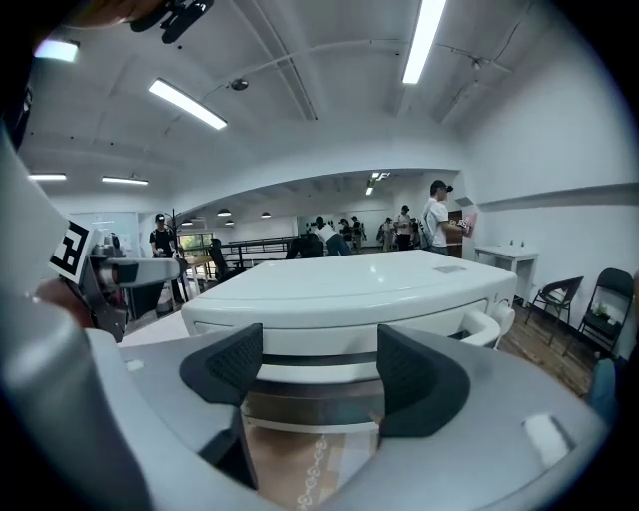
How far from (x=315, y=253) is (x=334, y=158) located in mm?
1756

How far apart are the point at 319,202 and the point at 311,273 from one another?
5653 millimetres

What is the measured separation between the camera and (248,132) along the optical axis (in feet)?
8.52

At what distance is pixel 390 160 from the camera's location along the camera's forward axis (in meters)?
2.27

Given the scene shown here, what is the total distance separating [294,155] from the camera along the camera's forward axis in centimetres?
260.9

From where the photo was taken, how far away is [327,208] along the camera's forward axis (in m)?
5.55

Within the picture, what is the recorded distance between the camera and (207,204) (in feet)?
10.79

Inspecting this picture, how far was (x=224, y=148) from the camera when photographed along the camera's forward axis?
2845 millimetres

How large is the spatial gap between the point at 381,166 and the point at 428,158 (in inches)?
36.06

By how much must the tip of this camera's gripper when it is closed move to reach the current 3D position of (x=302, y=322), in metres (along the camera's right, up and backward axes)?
(-0.008, -0.010, -0.017)

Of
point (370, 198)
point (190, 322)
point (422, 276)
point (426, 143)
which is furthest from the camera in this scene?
point (370, 198)

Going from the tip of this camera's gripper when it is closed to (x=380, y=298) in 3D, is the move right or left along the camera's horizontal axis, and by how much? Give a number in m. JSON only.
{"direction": "right", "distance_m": 0.063}

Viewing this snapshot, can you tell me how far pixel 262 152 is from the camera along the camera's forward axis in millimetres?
2712

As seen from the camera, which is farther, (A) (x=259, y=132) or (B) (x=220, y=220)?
(B) (x=220, y=220)

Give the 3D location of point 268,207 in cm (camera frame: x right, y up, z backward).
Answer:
(-189.5, 163.7, -528.1)

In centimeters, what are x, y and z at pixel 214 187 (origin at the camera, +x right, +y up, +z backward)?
(-258.5, 158.0, -309.7)

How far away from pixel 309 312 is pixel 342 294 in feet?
0.13

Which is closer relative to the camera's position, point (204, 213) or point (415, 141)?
point (415, 141)

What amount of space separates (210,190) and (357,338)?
4395mm

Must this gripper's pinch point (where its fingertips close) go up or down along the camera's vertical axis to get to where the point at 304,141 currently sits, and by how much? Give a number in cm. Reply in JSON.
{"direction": "up", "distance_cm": 217.7}

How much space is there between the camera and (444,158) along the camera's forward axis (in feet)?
6.59

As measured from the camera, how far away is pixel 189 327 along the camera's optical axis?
0.425 ft

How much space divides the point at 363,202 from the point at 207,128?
5.07 meters

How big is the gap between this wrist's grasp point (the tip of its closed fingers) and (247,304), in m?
0.07

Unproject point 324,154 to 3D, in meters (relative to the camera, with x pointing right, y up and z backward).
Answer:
(0.102, 1.792, -2.494)

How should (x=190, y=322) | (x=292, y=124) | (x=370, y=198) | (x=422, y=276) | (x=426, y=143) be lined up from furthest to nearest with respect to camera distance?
(x=370, y=198) → (x=292, y=124) → (x=426, y=143) → (x=422, y=276) → (x=190, y=322)

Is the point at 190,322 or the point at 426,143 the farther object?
the point at 426,143
